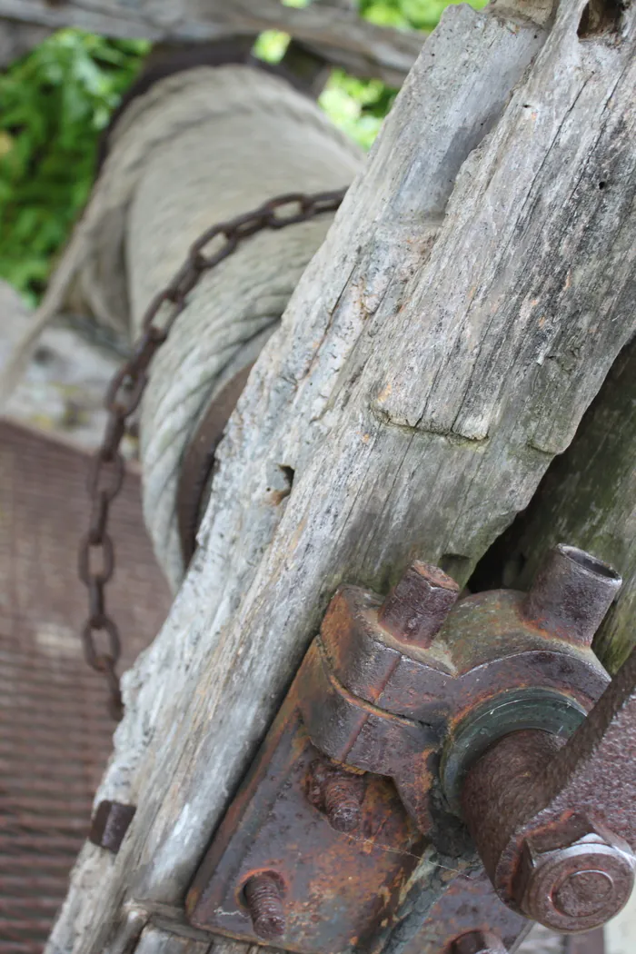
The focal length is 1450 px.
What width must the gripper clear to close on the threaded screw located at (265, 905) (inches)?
0.7 in.

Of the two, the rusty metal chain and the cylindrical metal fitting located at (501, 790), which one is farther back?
The rusty metal chain.

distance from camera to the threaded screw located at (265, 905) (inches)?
31.8 in.

